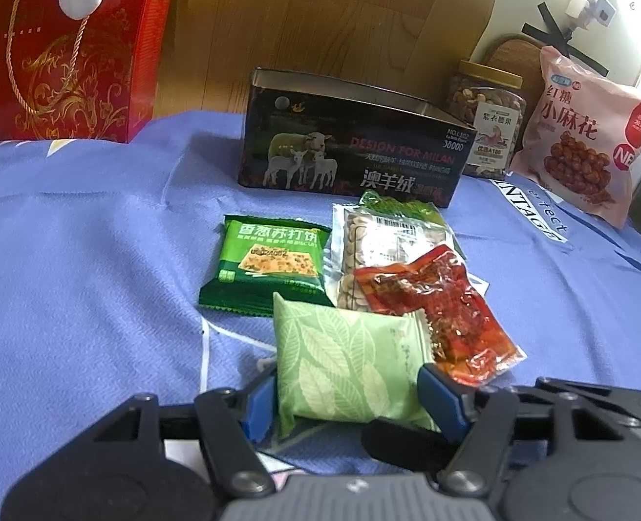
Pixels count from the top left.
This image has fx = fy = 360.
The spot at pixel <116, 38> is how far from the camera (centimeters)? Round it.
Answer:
Roughly 26 centimeters.
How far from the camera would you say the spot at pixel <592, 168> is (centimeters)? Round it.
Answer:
Roughly 42 centimeters.
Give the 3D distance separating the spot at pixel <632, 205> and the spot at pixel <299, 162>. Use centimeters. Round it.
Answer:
Roughly 68 centimeters.
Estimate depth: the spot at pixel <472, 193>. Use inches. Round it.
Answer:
Roughly 15 inches.
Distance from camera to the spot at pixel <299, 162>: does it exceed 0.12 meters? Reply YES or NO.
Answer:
YES.
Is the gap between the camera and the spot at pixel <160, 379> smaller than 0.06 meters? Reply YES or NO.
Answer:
NO.
